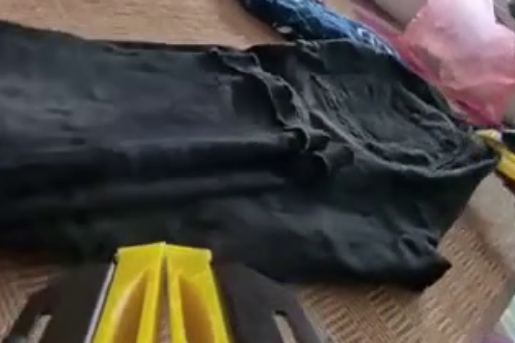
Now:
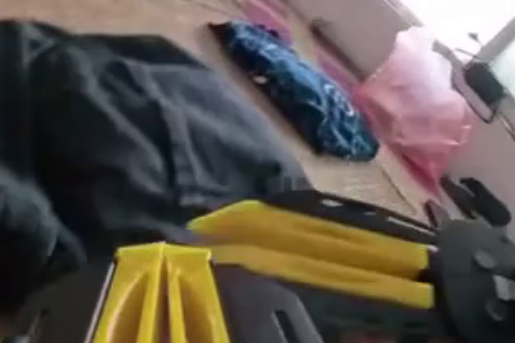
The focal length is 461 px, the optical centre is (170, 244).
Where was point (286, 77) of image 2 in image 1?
[311, 23]
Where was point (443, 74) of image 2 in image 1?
[486, 9]
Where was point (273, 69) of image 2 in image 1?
[295, 17]
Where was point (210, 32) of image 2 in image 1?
out of view
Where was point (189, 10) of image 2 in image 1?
out of view
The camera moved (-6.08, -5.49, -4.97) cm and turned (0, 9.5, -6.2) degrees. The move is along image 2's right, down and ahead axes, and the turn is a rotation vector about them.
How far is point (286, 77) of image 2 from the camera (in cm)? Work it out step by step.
Same point in image 1: (311, 23)
Lens distortion: too large to triangulate
Estimated depth ~ 86.9 cm
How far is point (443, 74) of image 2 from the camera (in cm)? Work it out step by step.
Same point in image 1: (486, 9)
Lens distortion: too large to triangulate
Estimated depth ~ 122.6 cm
